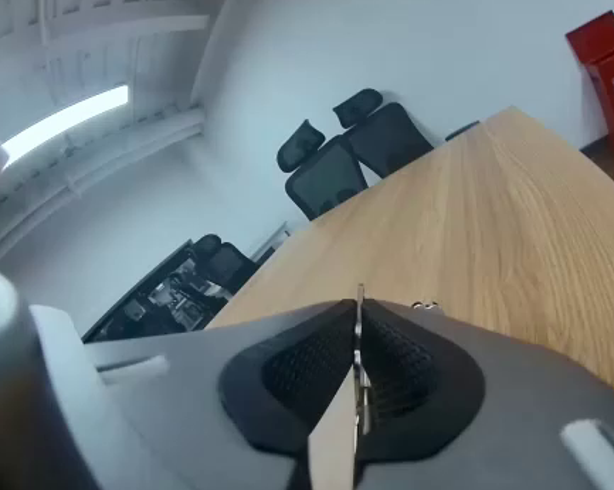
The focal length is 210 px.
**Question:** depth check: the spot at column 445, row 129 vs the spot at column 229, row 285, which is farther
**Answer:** the spot at column 229, row 285

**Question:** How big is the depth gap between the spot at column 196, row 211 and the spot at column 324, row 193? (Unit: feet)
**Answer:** 4.0 ft

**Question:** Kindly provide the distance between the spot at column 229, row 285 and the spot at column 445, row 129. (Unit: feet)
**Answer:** 5.1 ft

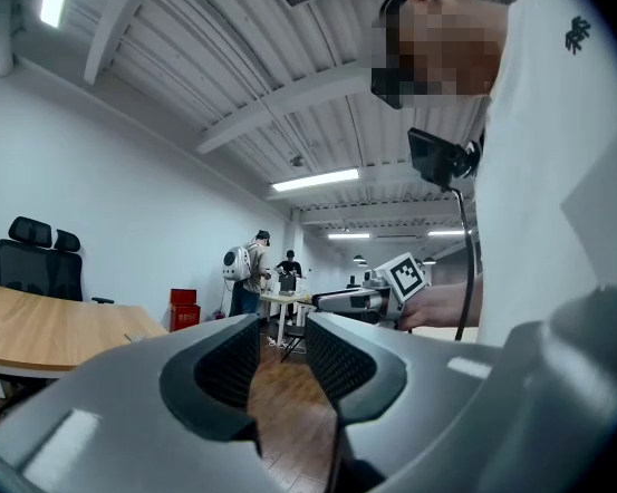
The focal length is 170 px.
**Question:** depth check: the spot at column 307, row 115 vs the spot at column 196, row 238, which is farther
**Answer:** the spot at column 196, row 238

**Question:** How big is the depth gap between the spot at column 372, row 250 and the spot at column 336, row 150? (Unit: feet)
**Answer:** 6.7 ft

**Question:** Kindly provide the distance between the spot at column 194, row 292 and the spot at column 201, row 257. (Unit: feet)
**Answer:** 1.4 ft

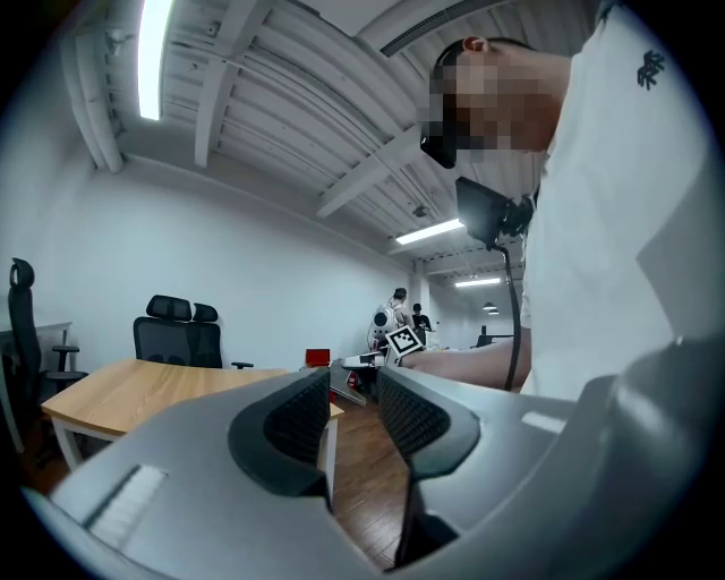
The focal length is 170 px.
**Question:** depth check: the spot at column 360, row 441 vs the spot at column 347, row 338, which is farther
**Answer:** the spot at column 347, row 338

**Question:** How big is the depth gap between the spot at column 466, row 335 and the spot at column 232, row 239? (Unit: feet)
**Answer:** 6.5 ft

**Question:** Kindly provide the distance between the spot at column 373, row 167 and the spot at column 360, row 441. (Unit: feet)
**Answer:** 7.7 ft

